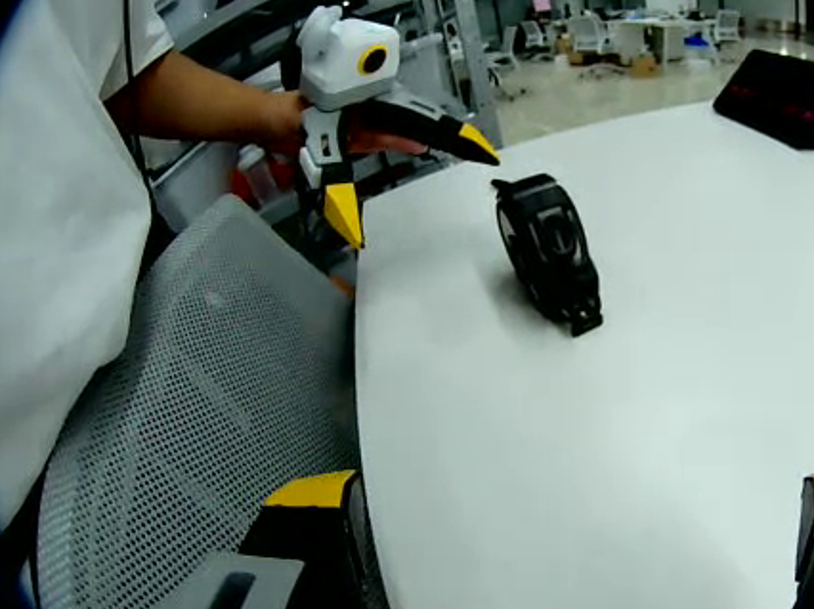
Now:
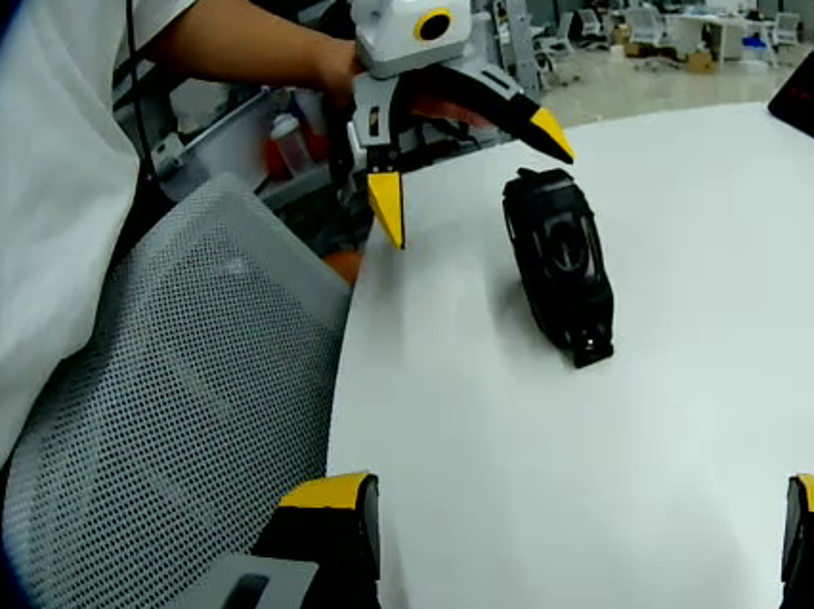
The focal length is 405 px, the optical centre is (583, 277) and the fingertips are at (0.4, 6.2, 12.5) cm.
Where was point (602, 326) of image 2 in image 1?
[591, 300]
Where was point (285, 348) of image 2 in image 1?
[300, 357]
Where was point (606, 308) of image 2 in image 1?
[593, 285]
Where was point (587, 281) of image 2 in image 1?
[576, 263]
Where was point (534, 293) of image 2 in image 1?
[527, 277]
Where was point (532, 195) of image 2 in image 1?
[523, 196]
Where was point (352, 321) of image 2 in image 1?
[360, 325]
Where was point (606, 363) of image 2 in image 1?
[598, 331]
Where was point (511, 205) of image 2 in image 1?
[505, 205]
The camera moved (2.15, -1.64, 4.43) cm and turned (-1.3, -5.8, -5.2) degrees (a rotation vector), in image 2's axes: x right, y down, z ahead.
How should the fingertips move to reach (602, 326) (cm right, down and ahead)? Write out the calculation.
Same point in image 1: (591, 300)
Lens distortion: small
With the camera's turn undone = (591, 300) rotated by (1.3, 5.8, 5.2) degrees = (630, 293)
Shift in y = 293 − 326 = -33 px
Pixels from centre = 293 − 277 = 16 px
Depth = (focal length × move down − pixels from centre × move ahead) / shift = (405 × (-1.64) − 16 × 4.43) / (-33) = (-664.2 − 70.88) / (-33) = -735.08 / (-33) = 22.3 cm
Right of the camera = (x − centre x) × depth / focal length = (602 − 583) × 22.3 / 405 = 1.0 cm
Down from the camera = (y − centre y) × depth / focal length = (326 − 277) × 22.3 / 405 = 2.7 cm
Offset = (right, down, depth) − fingertips = (1.0, 2.7, 22.3) − (0.4, 6.2, 12.5) = (0.6, -3.5, 9.8) cm
Between the fingers? no
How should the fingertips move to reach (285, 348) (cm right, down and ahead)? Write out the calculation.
Same point in image 1: (300, 357)
Lens distortion: too large to triangulate
Depth ≈ 24.2 cm
Right of the camera ≈ -22.5 cm
Down from the camera ≈ 5.3 cm
Offset = (right, down, depth) − fingertips = (-22.5, 5.3, 24.2) − (0.4, 6.2, 12.5) = (-22.9, -0.9, 11.7) cm
Between the fingers? no
